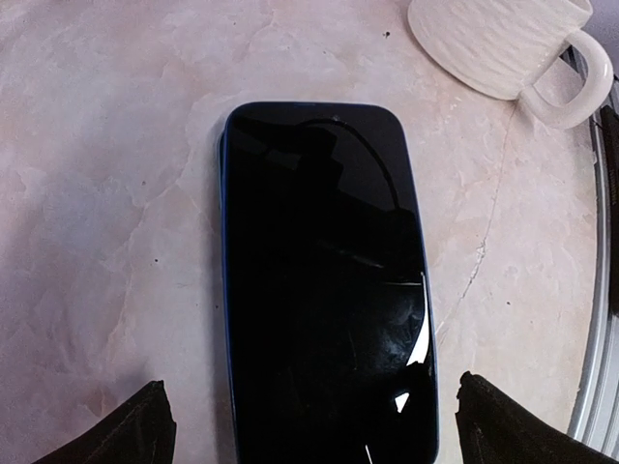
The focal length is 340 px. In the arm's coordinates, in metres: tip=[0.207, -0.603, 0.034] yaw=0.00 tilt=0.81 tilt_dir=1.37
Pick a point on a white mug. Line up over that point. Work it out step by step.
White mug: pixel (497, 45)
Going straight down, the gripper lands at: (306, 395)
Gap right in the image ~ 0.101 m
Gap up in the image ~ 0.159 m
Image right, in the arm's axes = (cos(yaw), sin(yaw)) = (cos(0.00), sin(0.00)) = (1.000, 0.000)
Image up, in the arm's axes = (-sin(yaw), cos(yaw)) = (0.000, 1.000)
Move = gap right * image right + gap up * image up = 0.101 * (1.000, 0.000) + 0.159 * (0.000, 1.000) = (0.101, 0.159) m
Goal = tip + move = (0.207, -0.603) + (0.101, 0.159) = (0.308, -0.444) m
Distance to move = sqrt(0.101**2 + 0.159**2) = 0.188 m
Lined up before the move (within 0.02 m)? 0.188 >= 0.02, so no
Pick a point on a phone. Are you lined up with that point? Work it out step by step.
Phone: pixel (332, 358)
Going straight down, the gripper lands at: (306, 395)
Gap right in the image ~ 0.009 m
Gap up in the image ~ 0.013 m
Image right, in the arm's axes = (cos(yaw), sin(yaw)) = (cos(0.00), sin(0.00)) = (1.000, 0.000)
Image up, in the arm's axes = (-sin(yaw), cos(yaw)) = (0.000, 1.000)
Move = gap right * image right + gap up * image up = 0.009 * (1.000, 0.000) + 0.013 * (0.000, 1.000) = (0.009, 0.013) m
Goal = tip + move = (0.207, -0.603) + (0.009, 0.013) = (0.216, -0.590) m
Distance to move = sqrt(0.009**2 + 0.013**2) = 0.016 m
Lined up (within 0.02 m)? 0.016 < 0.02, so yes
